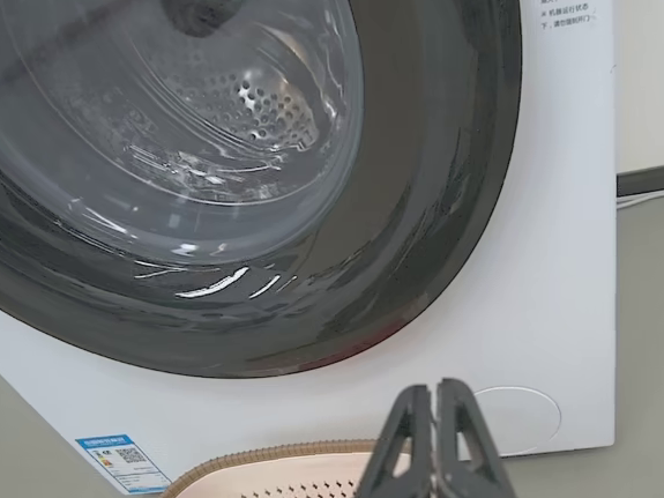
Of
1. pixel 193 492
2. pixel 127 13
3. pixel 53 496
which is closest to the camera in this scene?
pixel 127 13

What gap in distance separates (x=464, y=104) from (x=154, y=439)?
0.51 meters

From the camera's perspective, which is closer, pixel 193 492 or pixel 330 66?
pixel 330 66

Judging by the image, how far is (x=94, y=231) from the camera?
0.50 meters

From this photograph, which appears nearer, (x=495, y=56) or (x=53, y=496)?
(x=495, y=56)

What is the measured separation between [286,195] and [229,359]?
156mm

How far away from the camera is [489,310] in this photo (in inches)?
18.48

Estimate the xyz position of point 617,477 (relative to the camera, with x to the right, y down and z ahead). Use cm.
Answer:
(29.0, 23.4, 52.7)

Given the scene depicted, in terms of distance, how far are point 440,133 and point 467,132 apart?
17 mm

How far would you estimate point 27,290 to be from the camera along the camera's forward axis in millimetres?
499

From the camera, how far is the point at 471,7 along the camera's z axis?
309 millimetres

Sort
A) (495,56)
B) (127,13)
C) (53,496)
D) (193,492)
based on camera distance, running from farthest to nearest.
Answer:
(53,496) → (193,492) → (127,13) → (495,56)

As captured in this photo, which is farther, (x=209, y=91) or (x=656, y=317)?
(x=656, y=317)

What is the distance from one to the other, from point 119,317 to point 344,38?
300 mm

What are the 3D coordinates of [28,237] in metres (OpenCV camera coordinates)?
(-0.236, -0.007, 0.488)

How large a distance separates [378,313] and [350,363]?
0.348ft

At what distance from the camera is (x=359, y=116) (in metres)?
0.38

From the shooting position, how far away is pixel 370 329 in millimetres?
457

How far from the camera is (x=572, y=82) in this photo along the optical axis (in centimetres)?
35.2

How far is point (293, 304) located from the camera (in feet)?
1.53

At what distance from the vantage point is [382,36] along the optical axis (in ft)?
1.11

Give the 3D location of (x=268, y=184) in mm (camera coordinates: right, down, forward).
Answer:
(-48, -49, 462)

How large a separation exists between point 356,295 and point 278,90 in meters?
0.16
